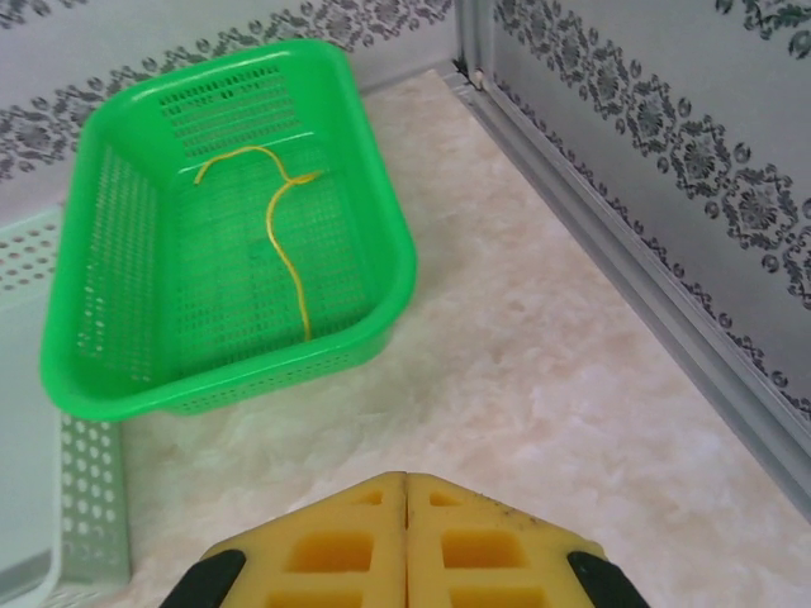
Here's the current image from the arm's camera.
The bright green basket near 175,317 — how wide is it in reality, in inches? approx. 10.2 inches
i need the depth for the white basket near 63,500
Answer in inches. approx. 11.7 inches
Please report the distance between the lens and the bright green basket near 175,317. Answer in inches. approx. 17.8 inches
